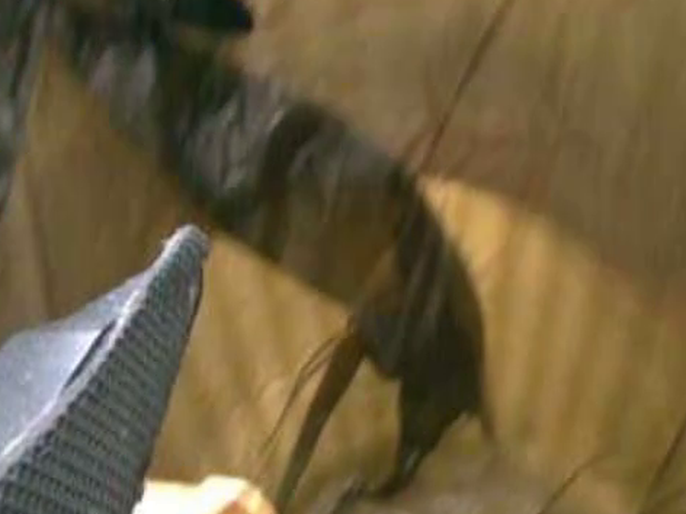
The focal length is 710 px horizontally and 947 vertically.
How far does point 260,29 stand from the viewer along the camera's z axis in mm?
249

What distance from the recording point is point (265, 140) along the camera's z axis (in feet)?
0.888

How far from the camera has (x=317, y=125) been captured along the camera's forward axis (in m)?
0.278

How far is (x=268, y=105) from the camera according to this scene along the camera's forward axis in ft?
0.870

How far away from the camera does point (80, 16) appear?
8.09 inches

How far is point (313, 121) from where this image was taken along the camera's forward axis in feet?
0.904
